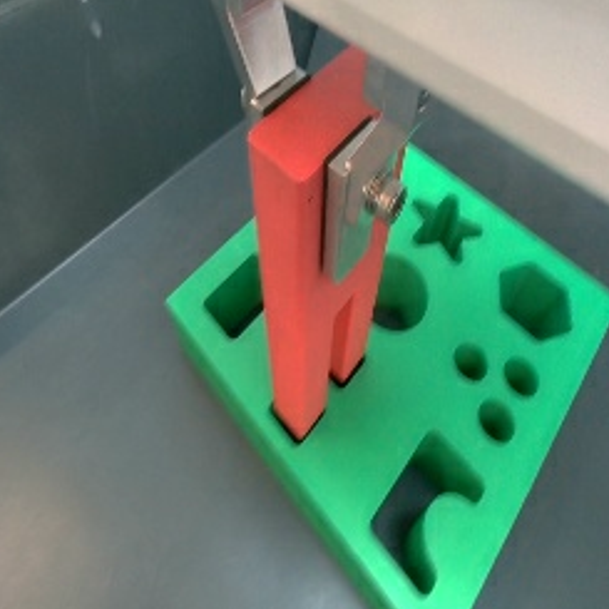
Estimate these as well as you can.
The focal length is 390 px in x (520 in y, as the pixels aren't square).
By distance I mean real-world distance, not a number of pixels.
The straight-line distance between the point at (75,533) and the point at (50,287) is seventeen centimetres.
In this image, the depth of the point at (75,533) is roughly twenty-five centimetres.
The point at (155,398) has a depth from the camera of twenty-nine centimetres.
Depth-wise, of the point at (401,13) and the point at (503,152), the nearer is the point at (401,13).
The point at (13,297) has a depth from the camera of thirty-two centimetres.
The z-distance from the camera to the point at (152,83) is thirty-five centimetres.
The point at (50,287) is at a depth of thirty-three centimetres.
